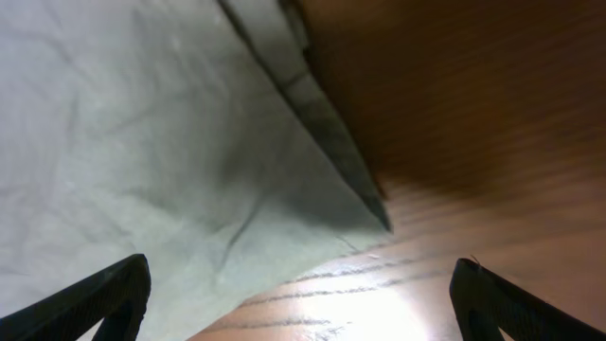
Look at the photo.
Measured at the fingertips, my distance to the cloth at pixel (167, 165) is 12 cm.
